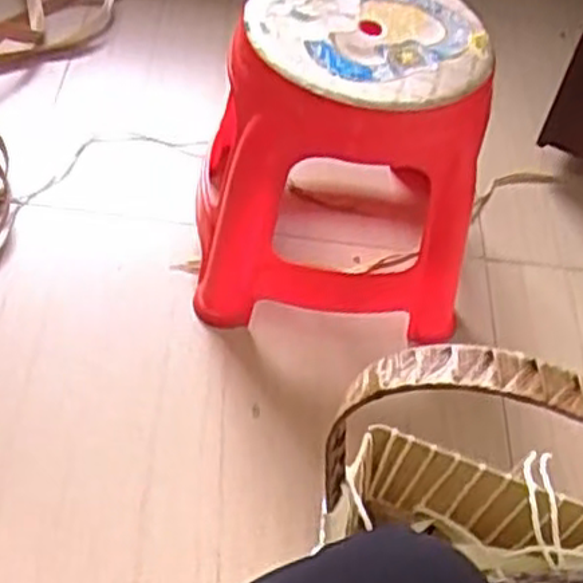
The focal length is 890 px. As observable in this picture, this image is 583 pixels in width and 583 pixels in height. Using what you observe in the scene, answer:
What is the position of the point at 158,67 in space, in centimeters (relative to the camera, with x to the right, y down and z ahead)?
(-23.2, -39.2, 156.7)

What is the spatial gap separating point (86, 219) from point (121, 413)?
0.836 ft

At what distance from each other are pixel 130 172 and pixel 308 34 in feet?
1.344

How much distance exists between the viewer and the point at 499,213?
1.266m

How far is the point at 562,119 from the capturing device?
1.336 meters

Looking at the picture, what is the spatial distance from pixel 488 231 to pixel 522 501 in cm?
51.1

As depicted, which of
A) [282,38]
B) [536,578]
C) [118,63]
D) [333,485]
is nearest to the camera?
[333,485]

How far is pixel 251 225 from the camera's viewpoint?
0.985 meters

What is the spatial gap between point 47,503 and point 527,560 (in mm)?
493

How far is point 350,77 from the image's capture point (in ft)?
2.873

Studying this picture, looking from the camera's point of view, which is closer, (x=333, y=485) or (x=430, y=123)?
(x=333, y=485)

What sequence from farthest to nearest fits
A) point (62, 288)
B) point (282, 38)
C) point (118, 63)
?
1. point (118, 63)
2. point (62, 288)
3. point (282, 38)

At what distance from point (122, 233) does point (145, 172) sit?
14.1 cm

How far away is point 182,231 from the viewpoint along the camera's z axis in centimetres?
114.0

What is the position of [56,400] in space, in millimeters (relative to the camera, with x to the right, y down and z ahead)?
(-273, 127, 1048)

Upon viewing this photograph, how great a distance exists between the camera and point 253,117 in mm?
904

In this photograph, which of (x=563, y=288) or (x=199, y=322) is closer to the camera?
(x=199, y=322)

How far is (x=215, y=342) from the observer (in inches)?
41.75

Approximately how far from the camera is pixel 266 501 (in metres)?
0.949

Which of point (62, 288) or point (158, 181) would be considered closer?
point (62, 288)

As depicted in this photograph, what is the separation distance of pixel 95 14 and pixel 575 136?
0.777 metres

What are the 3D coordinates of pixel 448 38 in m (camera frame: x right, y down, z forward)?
(0.167, -0.269, 0.940)

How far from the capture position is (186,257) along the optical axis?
1112 mm
